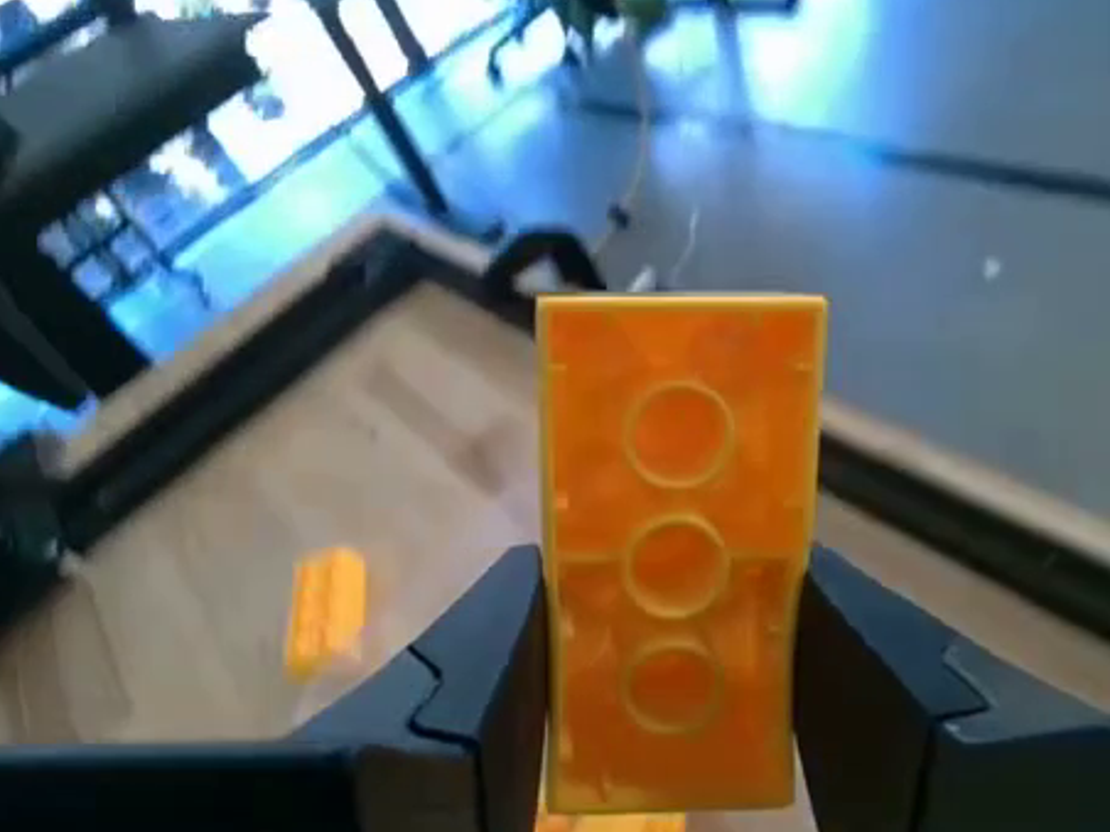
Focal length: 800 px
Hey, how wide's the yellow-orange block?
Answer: ~3.1 cm
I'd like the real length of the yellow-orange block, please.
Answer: ~6.2 cm
